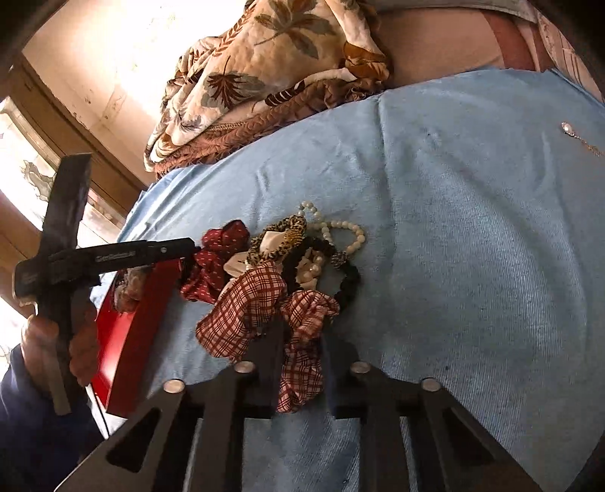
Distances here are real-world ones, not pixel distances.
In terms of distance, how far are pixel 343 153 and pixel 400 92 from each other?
187 millimetres

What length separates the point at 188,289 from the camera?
0.202m

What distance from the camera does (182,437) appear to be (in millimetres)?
49

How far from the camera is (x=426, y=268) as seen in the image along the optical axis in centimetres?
12.7

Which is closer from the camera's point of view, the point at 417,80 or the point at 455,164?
the point at 455,164

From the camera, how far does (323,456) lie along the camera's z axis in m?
0.093

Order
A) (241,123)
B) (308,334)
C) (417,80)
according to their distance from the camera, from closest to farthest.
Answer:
1. (308,334)
2. (417,80)
3. (241,123)

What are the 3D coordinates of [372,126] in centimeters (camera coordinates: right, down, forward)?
(9.1, -16.6, 24.2)

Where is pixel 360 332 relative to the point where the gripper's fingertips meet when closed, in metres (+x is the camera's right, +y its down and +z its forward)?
(0.035, 0.005, 0.000)

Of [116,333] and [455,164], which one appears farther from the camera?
[116,333]

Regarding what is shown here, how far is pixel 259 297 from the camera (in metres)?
0.119

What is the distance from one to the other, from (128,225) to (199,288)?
70.2 centimetres

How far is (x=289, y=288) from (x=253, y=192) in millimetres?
187

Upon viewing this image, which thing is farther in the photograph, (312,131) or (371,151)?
(312,131)

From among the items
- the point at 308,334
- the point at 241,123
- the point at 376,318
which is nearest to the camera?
the point at 308,334

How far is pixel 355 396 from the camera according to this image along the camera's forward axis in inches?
2.58

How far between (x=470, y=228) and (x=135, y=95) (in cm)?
127.6

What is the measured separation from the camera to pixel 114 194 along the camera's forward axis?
3.132 ft

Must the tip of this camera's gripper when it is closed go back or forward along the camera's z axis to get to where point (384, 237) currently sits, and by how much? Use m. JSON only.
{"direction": "forward", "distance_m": 0.027}

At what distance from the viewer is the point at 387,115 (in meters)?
0.243

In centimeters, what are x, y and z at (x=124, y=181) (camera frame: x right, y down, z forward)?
(-99.7, -45.4, 99.5)

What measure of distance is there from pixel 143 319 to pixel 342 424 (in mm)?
250

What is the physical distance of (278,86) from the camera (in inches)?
13.46

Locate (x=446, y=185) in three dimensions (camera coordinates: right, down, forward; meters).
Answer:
(0.114, -0.058, 0.146)

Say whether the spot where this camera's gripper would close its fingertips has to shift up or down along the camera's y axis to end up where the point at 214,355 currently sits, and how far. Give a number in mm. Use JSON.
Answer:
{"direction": "down", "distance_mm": 19}

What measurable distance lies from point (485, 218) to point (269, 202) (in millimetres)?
217

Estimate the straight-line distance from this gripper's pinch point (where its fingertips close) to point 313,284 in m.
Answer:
0.038
